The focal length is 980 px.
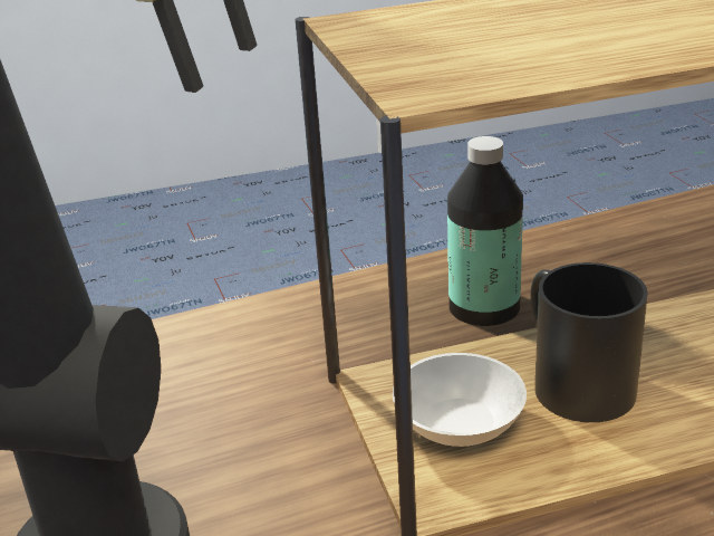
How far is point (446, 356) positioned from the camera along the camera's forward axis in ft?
2.558

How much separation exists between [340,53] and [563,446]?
335 mm

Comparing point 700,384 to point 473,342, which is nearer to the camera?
point 700,384

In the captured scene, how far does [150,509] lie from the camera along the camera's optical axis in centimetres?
65.7

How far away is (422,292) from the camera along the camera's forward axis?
94.1cm

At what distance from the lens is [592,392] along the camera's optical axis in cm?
73.2

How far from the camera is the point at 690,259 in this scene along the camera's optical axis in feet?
3.159

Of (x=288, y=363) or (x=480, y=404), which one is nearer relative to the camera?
(x=480, y=404)

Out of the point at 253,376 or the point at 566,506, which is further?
the point at 253,376

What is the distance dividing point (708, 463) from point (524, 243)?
35.8 centimetres

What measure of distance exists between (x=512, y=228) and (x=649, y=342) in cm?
15.1

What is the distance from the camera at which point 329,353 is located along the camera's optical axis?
808 mm

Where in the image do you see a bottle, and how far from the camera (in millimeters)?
(484, 238), 838 millimeters

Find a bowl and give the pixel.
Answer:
[464, 398]

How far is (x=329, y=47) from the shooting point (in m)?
0.613

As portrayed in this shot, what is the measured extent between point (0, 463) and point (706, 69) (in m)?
0.582

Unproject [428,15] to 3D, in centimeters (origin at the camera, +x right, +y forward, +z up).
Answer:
(4.9, 66.1, 17.1)

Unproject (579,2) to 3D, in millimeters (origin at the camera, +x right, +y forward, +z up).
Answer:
(152, 665, 181)

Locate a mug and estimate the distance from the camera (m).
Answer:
[588,347], 0.712 m

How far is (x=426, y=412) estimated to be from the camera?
2.500 feet
